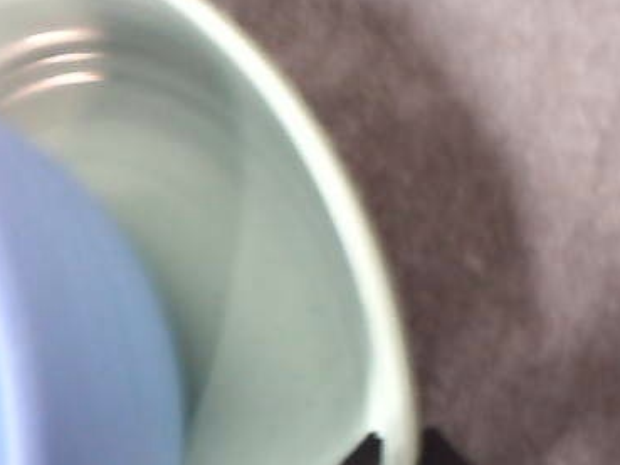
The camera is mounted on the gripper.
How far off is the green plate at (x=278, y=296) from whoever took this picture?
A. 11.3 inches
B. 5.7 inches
B.
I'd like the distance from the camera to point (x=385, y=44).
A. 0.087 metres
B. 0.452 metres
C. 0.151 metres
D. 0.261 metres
C.
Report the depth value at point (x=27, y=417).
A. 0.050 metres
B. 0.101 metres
B.
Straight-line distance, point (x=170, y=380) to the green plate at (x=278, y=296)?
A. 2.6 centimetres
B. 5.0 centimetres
A.
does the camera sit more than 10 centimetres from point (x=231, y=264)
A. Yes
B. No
A.
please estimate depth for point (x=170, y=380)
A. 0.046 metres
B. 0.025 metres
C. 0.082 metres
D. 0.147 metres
D.
